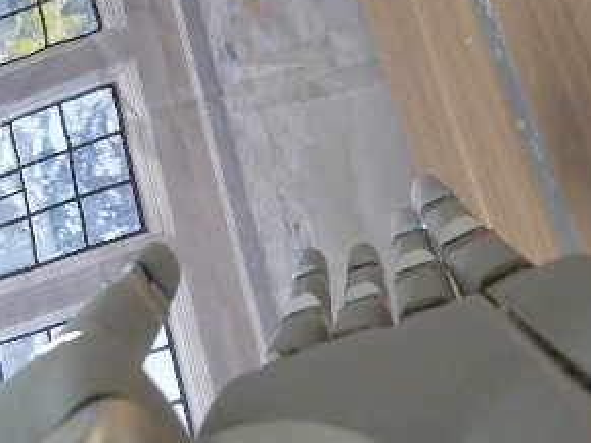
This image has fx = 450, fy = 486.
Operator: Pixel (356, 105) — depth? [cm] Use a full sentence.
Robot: From where the picture was taken, pixel (356, 105) is about 50.8 centimeters away.
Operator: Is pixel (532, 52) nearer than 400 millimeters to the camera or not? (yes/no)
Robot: Yes
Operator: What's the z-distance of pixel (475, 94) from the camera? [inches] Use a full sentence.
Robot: From where the picture was taken, pixel (475, 94) is about 11.5 inches away.
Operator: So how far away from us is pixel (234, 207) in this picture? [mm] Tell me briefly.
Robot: Along the camera's viewing axis, pixel (234, 207) is 500 millimeters out.
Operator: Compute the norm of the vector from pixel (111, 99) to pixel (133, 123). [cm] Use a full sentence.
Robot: The real-world distance between pixel (111, 99) and pixel (133, 123) is approximately 3.9 centimeters.
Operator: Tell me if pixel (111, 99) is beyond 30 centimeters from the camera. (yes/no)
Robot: Yes
